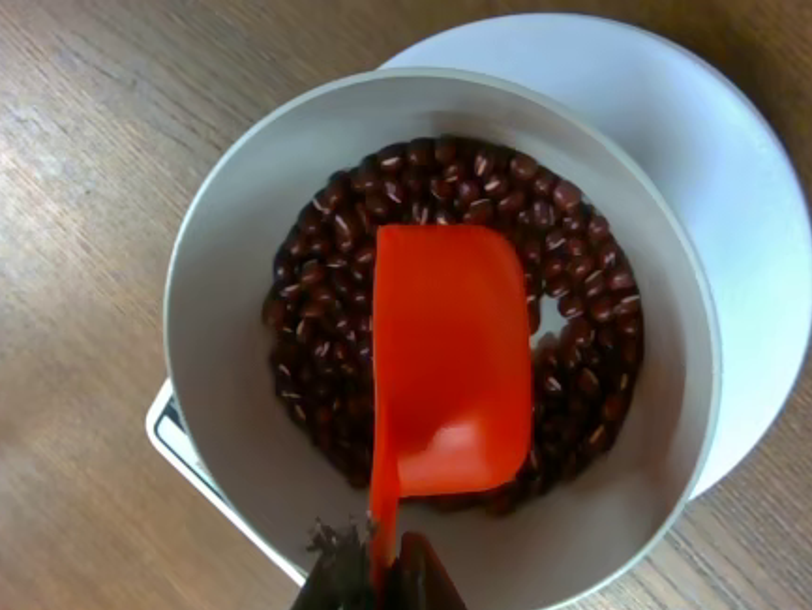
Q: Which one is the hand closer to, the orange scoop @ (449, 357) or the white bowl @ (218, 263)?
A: The orange scoop
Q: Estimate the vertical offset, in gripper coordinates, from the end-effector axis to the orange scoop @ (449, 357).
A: Up: 22 mm
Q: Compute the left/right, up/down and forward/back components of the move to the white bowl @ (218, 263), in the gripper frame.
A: Left: 42 mm, up: 26 mm and forward: 68 mm
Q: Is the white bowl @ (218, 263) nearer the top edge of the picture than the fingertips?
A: Yes
